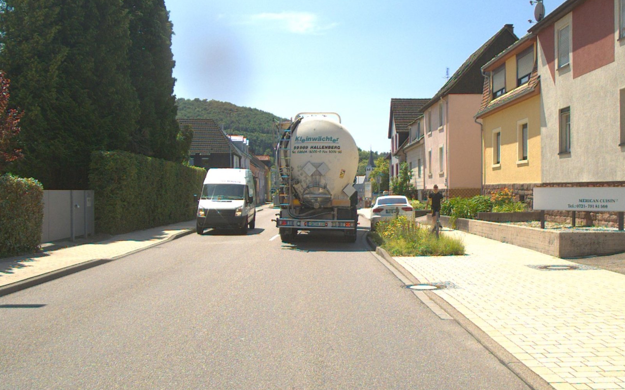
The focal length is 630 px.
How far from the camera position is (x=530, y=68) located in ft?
80.8

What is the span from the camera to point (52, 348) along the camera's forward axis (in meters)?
6.30

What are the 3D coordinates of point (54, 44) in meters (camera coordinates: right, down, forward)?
(-9.26, -5.15, 22.71)

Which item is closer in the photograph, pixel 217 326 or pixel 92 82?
pixel 217 326

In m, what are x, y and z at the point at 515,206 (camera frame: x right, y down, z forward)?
(7.61, 0.41, 23.21)

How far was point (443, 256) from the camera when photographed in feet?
48.8

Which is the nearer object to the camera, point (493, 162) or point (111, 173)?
point (111, 173)

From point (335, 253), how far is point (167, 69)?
18.0 meters

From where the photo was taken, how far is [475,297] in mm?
9036

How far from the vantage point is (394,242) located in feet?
55.4

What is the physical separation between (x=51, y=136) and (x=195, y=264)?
10.8 meters

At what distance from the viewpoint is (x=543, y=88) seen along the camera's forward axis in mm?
22585

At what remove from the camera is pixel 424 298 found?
932cm

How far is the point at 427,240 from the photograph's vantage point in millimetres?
15759

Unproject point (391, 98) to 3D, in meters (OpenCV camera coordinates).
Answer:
(8.17, -9.54, 64.65)

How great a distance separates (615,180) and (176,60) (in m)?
25.4

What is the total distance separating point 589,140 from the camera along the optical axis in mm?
18982

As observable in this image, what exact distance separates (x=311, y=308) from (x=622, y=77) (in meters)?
12.8

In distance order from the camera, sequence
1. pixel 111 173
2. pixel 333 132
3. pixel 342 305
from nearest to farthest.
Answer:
1. pixel 342 305
2. pixel 333 132
3. pixel 111 173

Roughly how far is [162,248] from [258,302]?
9786 millimetres

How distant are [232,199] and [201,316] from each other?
17.3m

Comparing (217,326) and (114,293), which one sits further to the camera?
(114,293)

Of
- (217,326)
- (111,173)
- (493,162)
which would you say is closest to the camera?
(217,326)
